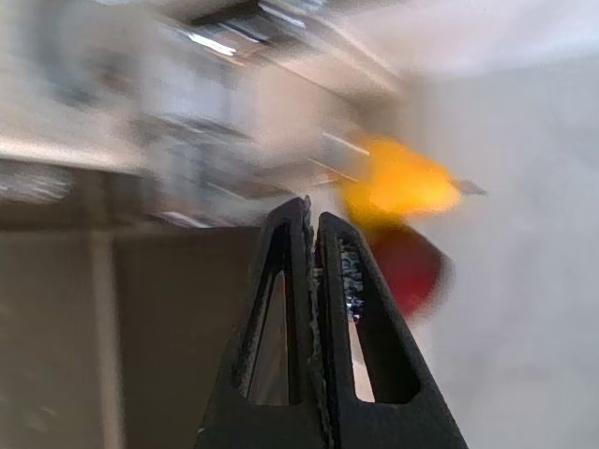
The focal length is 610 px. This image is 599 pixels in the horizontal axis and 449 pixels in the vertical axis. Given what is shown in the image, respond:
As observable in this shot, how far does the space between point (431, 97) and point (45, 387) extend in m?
0.430

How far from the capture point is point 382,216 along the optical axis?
20.60 inches

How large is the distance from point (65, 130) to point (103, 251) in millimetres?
324

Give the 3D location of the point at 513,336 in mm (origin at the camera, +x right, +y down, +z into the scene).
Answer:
(183, 98, 540)

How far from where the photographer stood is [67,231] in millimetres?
534

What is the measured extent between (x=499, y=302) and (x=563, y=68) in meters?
0.203

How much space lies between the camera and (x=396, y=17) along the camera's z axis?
1.349 ft

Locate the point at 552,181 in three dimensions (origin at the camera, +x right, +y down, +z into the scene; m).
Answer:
(0.211, -0.036, 0.532)

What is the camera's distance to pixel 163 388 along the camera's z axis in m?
0.537

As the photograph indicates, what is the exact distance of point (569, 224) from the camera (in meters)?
0.525

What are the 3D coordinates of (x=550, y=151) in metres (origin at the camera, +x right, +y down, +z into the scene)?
(0.209, -0.061, 0.533)

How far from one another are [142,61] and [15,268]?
1.071 ft

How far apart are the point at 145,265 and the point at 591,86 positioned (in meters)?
0.408

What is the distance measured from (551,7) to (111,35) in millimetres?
310

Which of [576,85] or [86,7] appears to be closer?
[86,7]

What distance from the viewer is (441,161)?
57.2 cm

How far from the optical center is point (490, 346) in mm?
547

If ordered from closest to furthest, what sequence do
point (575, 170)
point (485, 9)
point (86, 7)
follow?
point (86, 7) < point (485, 9) < point (575, 170)

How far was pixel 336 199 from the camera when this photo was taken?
1.702 feet

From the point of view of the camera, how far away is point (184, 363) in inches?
20.88

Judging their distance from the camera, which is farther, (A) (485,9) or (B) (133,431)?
(B) (133,431)

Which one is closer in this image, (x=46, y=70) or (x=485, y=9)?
(x=46, y=70)

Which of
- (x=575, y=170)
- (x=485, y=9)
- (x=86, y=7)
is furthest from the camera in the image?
(x=575, y=170)
